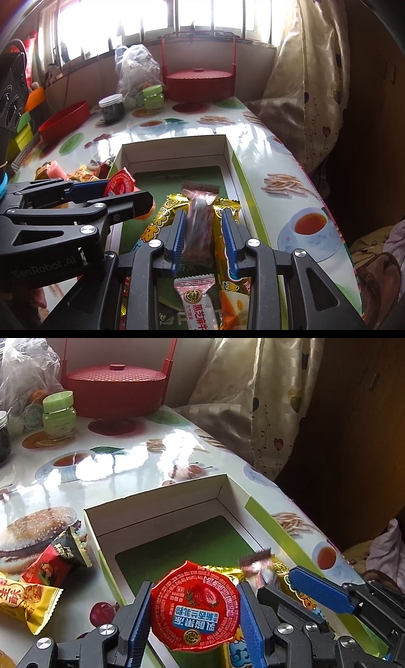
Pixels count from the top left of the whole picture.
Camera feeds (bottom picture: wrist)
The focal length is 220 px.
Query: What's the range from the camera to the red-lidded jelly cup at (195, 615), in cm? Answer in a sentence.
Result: The distance from the camera to the red-lidded jelly cup at (195, 615) is 10 centimeters.
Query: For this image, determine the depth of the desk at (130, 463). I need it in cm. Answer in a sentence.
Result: The camera is separated from the desk at (130, 463) by 26 centimeters.
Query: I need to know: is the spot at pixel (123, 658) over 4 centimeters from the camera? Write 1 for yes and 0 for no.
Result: 1
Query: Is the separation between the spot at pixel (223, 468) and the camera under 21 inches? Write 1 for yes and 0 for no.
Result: 1
